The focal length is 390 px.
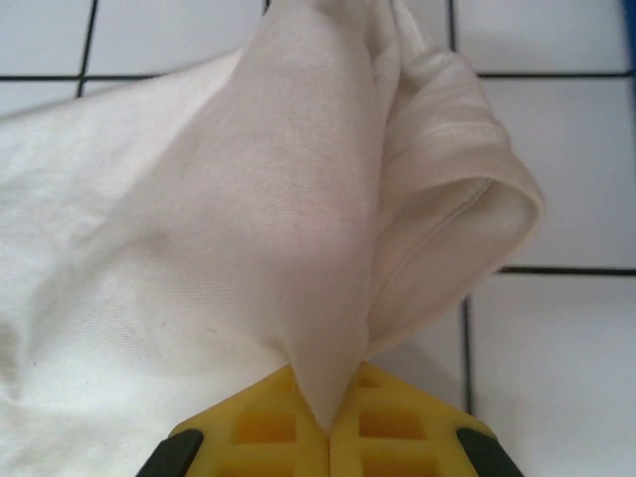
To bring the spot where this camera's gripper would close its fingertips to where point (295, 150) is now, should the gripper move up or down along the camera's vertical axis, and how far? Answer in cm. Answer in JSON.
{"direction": "up", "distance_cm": 6.1}

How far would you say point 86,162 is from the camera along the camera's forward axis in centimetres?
19.2

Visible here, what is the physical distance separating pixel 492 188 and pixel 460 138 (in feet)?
0.083

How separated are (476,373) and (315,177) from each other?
120 mm

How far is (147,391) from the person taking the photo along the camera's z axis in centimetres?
15.1

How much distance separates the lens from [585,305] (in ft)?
0.568

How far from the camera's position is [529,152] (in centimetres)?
18.9

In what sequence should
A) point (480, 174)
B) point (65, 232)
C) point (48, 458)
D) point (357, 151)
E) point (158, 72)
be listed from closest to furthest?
point (357, 151)
point (480, 174)
point (48, 458)
point (65, 232)
point (158, 72)

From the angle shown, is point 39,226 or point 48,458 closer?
point 48,458

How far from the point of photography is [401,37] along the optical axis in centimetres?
18.2

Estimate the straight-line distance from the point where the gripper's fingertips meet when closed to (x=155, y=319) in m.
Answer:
0.076

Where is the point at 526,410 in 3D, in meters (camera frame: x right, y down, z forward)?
(0.089, 0.072, 0.166)

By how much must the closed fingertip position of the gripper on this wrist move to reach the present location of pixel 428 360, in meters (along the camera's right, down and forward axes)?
(0.047, 0.017, 0.079)

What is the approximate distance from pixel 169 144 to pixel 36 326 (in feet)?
0.328

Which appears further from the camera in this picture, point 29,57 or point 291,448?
point 29,57

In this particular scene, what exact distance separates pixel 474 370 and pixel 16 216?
0.226 metres

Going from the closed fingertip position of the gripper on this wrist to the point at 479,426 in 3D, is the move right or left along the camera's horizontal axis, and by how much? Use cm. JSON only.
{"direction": "right", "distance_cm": 2.4}

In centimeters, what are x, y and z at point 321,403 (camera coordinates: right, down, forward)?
(0.1, 2.9, 7.1)

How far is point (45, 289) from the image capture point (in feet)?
0.581

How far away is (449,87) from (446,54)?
0.022 meters

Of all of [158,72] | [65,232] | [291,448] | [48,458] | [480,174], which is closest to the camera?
[291,448]

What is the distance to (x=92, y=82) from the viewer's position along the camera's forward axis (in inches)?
8.26

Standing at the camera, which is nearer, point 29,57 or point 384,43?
point 384,43

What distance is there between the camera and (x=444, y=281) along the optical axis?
6.25 inches

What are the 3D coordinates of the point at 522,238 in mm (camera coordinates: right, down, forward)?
(83, -2, 158)

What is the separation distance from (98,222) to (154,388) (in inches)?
3.34

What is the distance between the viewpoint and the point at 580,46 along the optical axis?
19.9 cm
